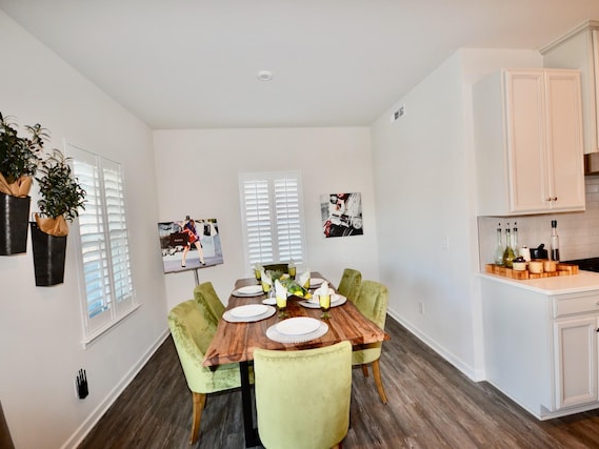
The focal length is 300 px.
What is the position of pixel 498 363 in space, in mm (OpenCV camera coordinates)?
(1645, 1148, 2429)

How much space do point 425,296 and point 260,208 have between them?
248cm

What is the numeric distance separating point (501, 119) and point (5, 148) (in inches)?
124

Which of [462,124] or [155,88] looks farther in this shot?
[155,88]

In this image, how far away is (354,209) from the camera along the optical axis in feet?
15.1

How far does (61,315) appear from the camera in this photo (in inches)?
86.9

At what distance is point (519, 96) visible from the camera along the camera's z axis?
2239 millimetres

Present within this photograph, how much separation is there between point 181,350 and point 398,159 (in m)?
3.14

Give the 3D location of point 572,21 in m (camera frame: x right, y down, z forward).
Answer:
(2.07, -1.54, 2.20)

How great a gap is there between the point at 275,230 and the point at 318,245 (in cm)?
68

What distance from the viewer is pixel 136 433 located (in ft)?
7.58

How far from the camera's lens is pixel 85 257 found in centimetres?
252

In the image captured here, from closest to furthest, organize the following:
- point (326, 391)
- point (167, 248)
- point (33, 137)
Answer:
point (326, 391)
point (33, 137)
point (167, 248)

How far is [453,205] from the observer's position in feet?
9.04

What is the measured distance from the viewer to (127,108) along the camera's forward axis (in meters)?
3.50

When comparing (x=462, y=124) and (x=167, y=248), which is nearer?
(x=462, y=124)

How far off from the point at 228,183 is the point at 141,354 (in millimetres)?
2363

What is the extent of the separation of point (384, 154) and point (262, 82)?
200 cm

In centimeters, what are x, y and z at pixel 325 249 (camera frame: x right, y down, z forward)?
(41, 38, 457)

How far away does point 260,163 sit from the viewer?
14.6 feet

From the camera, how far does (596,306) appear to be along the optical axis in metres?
2.02

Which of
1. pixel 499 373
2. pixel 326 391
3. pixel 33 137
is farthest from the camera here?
pixel 499 373
